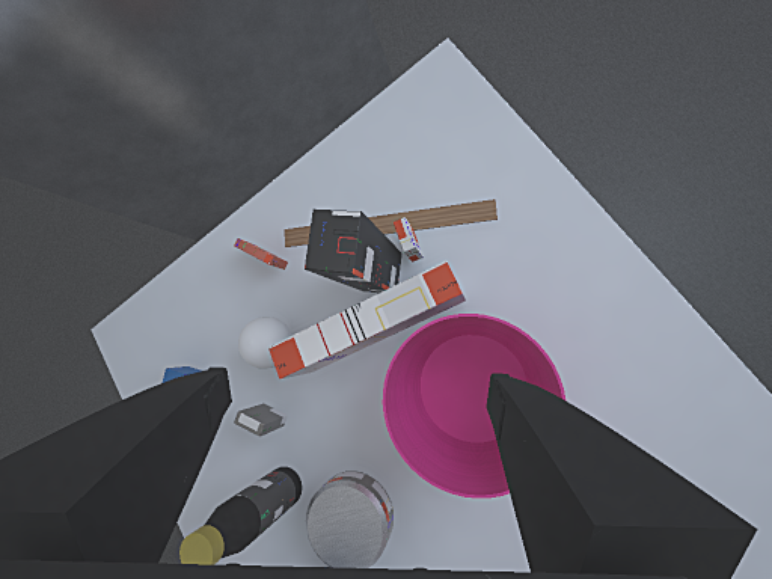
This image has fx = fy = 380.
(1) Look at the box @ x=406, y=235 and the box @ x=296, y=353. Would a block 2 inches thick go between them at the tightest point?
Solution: no
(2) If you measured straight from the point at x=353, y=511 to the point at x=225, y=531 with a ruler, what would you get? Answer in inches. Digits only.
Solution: 5
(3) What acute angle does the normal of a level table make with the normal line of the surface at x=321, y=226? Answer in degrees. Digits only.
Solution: 0
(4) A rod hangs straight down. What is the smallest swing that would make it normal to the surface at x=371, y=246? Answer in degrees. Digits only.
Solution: 90
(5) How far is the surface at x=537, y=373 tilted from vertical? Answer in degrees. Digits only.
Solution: 11
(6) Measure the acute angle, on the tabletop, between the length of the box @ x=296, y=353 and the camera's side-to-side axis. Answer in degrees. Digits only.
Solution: 24
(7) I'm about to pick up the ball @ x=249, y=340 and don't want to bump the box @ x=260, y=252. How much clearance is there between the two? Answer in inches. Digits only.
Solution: 2
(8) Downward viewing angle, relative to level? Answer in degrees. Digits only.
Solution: 74
